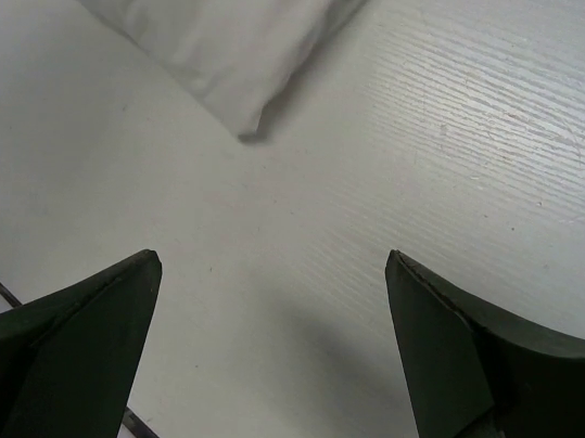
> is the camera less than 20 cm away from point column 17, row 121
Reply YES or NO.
NO.
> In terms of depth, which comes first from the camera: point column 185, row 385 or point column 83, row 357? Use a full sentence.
Point column 185, row 385 and point column 83, row 357 differ in depth, and the closer of them is point column 83, row 357.
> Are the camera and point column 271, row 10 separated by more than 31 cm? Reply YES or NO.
NO.
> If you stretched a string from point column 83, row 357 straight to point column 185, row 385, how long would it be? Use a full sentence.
Point column 83, row 357 and point column 185, row 385 sit about 23 cm from each other.
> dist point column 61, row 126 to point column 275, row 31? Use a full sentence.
Point column 61, row 126 and point column 275, row 31 sit about 22 cm from each other.
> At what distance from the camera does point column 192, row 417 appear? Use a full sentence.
Along the camera's viewing axis, point column 192, row 417 is 30 cm out.
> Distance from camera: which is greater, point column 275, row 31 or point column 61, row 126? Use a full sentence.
Depth comparison of point column 275, row 31 and point column 61, row 126: the farther is point column 61, row 126.
